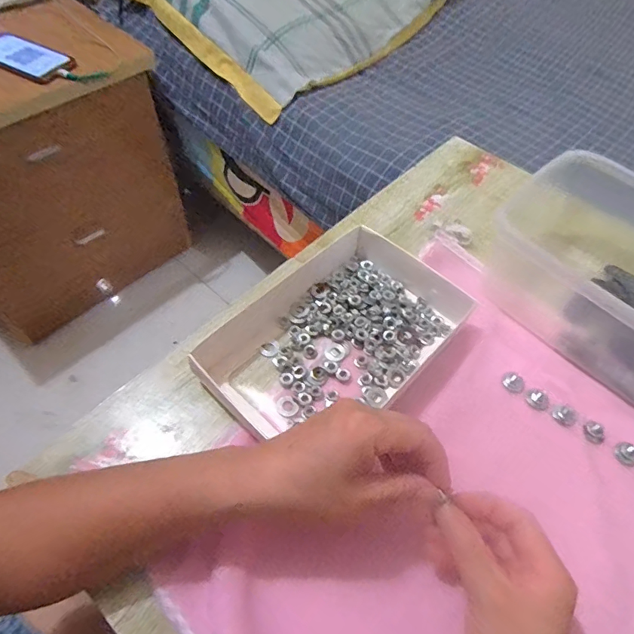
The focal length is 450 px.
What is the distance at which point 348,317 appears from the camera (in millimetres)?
395

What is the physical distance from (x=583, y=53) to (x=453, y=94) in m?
0.32

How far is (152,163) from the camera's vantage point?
0.80m

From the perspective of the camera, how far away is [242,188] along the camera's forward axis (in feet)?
2.62

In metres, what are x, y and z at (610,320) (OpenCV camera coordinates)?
(0.261, 0.003, 0.388)

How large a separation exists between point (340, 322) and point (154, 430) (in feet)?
0.57

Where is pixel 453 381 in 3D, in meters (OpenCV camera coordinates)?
(0.113, 0.054, 0.364)

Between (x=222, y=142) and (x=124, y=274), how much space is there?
33.6cm

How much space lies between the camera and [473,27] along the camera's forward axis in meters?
0.93

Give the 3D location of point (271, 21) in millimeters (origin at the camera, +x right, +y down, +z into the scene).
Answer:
(-73, -482, 758)

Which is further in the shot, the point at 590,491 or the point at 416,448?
the point at 590,491

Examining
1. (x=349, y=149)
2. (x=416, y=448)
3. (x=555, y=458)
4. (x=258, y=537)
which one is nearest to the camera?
(x=416, y=448)

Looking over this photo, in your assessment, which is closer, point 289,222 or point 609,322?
point 609,322

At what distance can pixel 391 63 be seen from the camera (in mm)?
843

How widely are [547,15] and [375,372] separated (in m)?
1.00

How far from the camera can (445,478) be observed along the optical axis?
0.862 ft

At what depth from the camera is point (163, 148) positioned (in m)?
0.80

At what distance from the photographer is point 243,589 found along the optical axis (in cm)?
27.5

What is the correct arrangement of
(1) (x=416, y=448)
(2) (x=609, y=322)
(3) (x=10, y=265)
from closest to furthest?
(1) (x=416, y=448)
(2) (x=609, y=322)
(3) (x=10, y=265)

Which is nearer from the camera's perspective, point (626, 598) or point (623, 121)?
point (626, 598)

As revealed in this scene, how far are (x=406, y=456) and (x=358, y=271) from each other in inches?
8.38

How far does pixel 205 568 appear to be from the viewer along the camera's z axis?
281 mm

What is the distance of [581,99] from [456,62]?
23.7 centimetres
